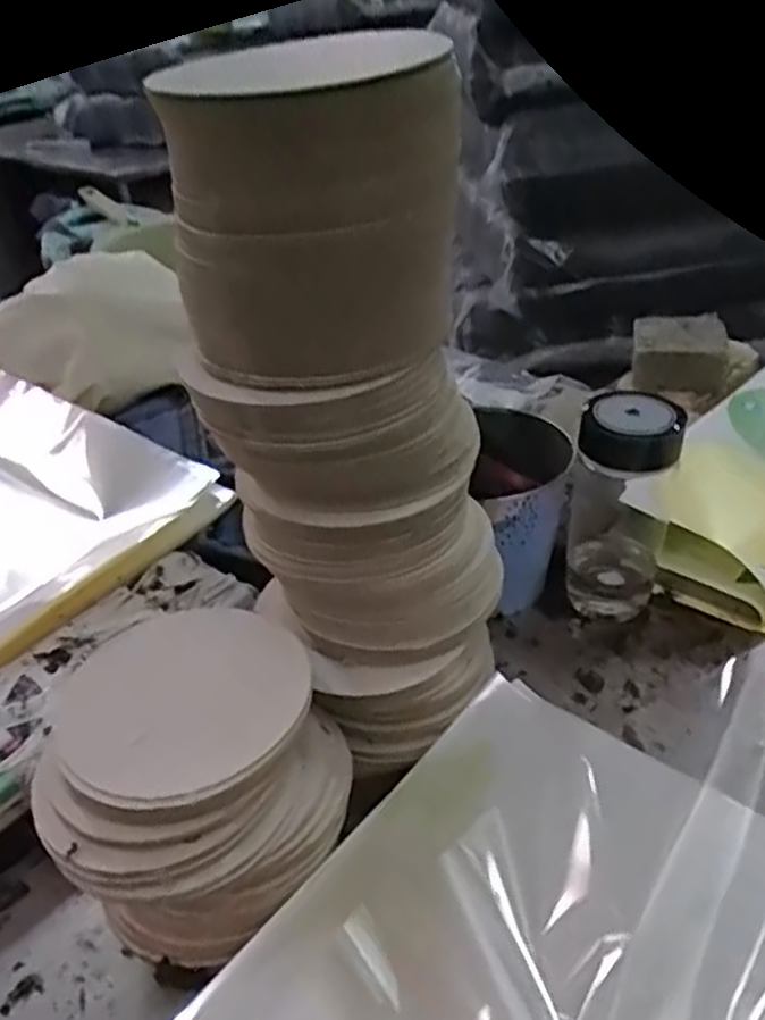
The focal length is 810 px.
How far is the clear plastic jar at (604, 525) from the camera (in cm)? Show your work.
Edges: (636, 390), (597, 618)
Physical span ≈ 19.2 cm
Apparent span = sqrt((636 - 597)^2 + (618 - 390)^2) = 231 px
Distance from the camera = focal length * physical span / apparent span = 810 * 19.2 / 231 = 67.3 cm
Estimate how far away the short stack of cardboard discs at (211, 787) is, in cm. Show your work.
Edges: (191, 609), (191, 969)
Physical span ≈ 21.6 cm
Apparent span = 969 - 609 = 360 px
Distance from the camera = focal length * physical span / apparent span = 810 * 21.6 / 360 = 48.6 cm
